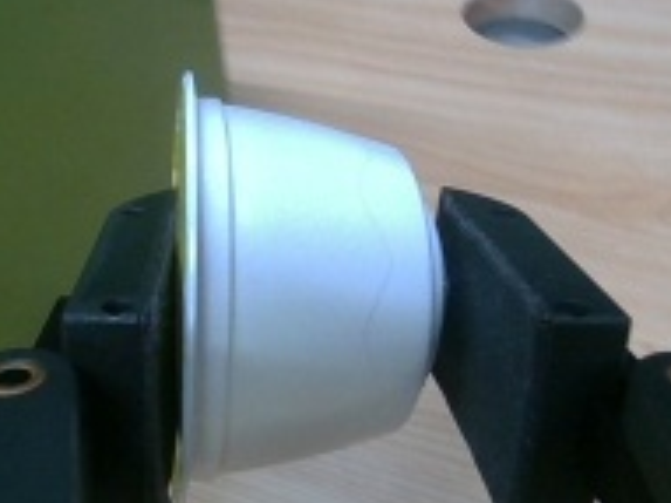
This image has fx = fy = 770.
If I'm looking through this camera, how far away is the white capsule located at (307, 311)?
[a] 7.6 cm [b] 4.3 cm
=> a
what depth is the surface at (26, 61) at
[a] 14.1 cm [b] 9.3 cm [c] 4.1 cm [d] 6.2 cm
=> a
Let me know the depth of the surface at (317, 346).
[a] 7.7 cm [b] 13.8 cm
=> a
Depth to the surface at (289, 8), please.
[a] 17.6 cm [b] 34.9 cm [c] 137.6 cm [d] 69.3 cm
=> b
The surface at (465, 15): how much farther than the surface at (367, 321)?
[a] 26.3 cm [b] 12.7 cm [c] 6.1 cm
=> a
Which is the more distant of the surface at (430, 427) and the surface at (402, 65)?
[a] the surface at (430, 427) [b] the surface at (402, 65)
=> b
